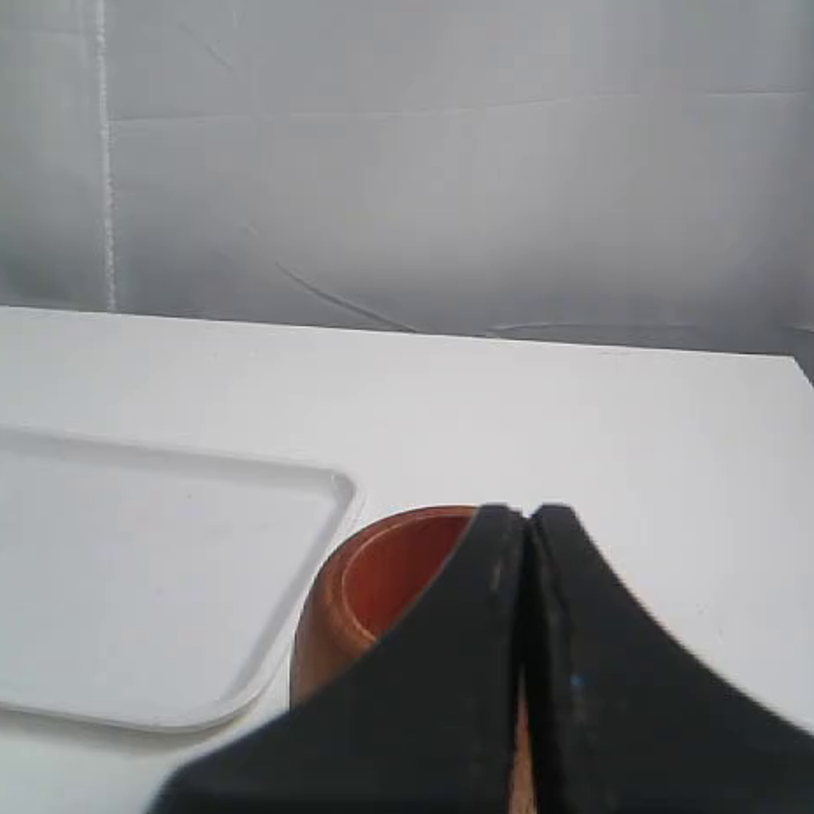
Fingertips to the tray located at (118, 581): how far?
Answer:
36.3 cm
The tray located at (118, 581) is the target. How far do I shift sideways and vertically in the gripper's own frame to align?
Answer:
left: 18.9 cm, then down: 16.8 cm
